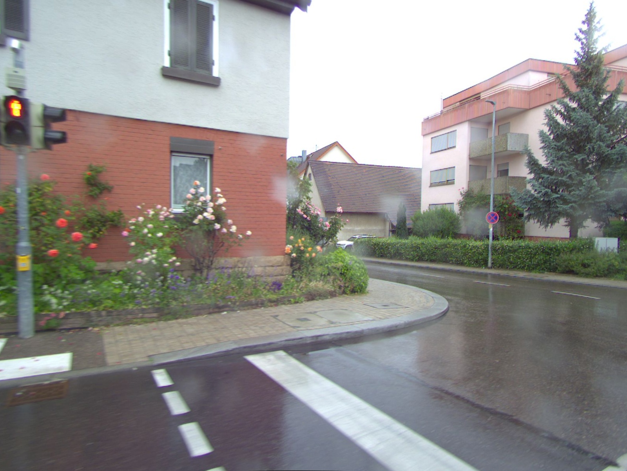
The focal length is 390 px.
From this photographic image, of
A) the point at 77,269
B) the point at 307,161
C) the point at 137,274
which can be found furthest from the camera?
the point at 307,161

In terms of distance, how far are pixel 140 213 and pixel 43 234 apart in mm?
1836

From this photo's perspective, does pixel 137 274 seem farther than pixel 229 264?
No

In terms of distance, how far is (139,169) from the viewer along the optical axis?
7434mm

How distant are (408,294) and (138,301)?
615 cm

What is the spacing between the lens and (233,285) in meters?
7.20

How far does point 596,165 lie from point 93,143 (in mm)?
20116

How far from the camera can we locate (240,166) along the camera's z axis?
8486mm

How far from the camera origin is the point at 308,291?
8.05 m

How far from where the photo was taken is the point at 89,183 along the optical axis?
276 inches

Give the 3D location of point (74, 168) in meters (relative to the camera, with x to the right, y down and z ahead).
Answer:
(-4.34, -1.16, 6.85)

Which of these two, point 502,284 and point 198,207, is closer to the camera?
point 198,207

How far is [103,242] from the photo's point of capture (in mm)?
7190

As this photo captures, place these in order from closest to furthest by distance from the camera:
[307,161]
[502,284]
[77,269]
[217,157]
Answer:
[77,269]
[217,157]
[502,284]
[307,161]

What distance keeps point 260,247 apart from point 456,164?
1020 inches

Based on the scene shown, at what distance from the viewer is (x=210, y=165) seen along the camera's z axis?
321 inches

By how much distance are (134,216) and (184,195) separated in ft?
3.60

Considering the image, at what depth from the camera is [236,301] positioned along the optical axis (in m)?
6.81

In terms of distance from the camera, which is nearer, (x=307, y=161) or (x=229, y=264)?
(x=229, y=264)

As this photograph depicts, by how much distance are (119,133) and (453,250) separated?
63.1ft

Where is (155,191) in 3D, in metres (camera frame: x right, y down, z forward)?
(-3.17, -0.85, 7.61)

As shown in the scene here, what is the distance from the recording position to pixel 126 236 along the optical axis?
632 cm

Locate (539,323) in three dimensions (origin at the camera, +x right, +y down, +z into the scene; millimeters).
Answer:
(10897, 4104, 19085)
